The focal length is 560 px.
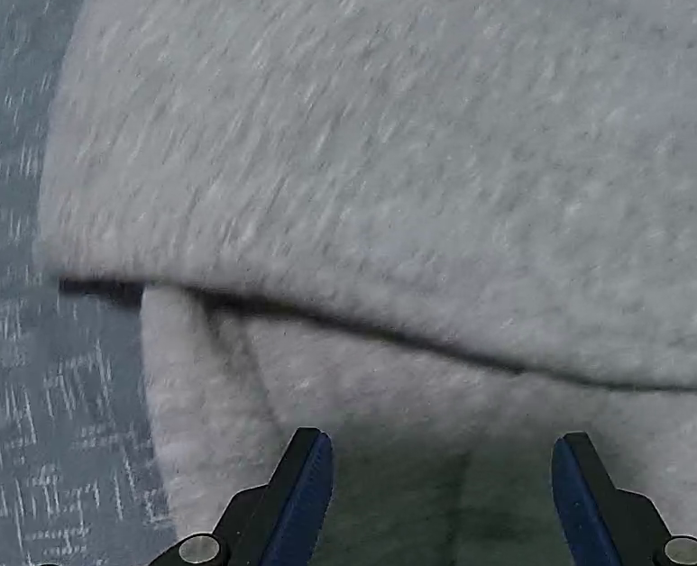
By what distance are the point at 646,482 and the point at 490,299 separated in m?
0.059

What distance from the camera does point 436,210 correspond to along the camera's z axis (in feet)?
0.447

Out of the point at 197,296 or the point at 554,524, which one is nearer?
the point at 554,524

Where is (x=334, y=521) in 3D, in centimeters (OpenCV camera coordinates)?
(-0.5, 5.3, 11.8)

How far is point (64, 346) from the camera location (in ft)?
0.454

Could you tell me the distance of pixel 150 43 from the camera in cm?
15.2

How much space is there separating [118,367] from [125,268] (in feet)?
0.083

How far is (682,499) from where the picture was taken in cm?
11.0

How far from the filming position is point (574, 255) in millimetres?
131

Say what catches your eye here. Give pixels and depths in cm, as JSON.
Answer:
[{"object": "grey knit sweater", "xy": [484, 113], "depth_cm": 14.7}]

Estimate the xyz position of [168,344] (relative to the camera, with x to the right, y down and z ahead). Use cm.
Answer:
(-4.3, 1.4, 12.7)

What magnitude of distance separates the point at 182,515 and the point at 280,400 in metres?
0.036

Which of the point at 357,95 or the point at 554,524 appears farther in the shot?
the point at 357,95

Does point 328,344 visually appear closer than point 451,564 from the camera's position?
No

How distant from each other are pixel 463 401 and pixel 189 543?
7.1 cm

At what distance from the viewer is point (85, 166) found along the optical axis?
143 millimetres

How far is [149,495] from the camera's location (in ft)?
0.401

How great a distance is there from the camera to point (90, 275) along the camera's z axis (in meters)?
0.141
